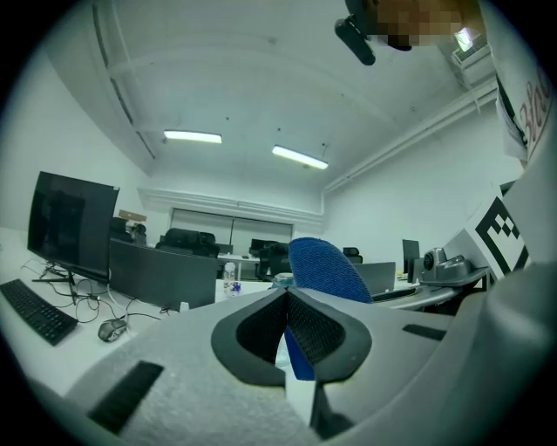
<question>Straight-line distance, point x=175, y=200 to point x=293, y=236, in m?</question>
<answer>around 3.30 metres</answer>
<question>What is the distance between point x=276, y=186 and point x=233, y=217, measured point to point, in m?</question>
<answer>around 1.50 metres</answer>
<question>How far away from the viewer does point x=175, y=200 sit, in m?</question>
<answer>around 2.80 metres</answer>
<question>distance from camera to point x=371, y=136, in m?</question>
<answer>around 2.09 metres</answer>
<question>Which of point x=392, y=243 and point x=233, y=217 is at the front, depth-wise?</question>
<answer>point x=392, y=243</answer>
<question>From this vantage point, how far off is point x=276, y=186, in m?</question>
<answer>around 3.58 metres</answer>
